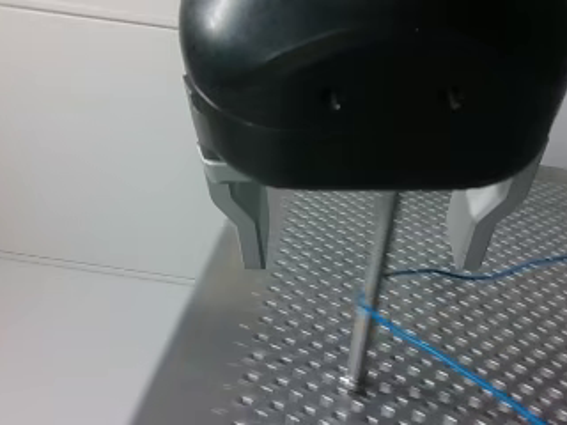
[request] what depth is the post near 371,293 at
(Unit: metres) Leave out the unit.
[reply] 0.319
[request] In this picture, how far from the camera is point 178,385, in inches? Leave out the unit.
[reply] 13.8
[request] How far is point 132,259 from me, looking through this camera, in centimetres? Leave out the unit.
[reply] 152.2
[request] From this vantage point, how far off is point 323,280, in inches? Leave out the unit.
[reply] 18.2
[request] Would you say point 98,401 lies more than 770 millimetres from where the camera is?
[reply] yes
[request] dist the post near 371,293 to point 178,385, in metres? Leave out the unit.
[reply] 0.139
